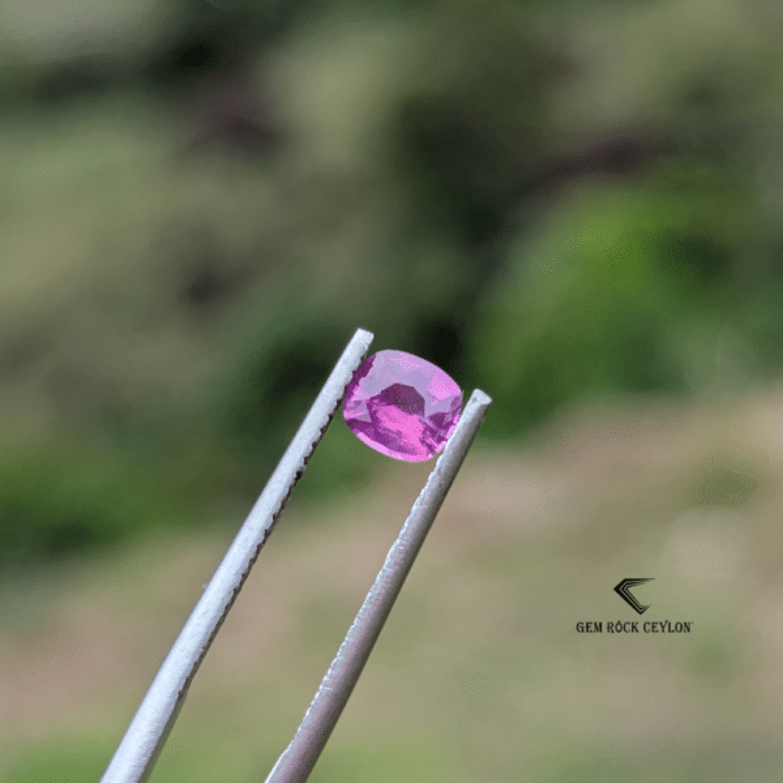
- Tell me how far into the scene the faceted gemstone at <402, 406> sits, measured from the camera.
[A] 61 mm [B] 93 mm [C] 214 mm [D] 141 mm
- A
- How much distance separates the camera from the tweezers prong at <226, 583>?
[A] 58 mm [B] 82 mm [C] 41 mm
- A
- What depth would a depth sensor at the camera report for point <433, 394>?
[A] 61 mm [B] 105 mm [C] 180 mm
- A
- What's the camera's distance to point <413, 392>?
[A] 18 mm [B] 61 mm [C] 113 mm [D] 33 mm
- B
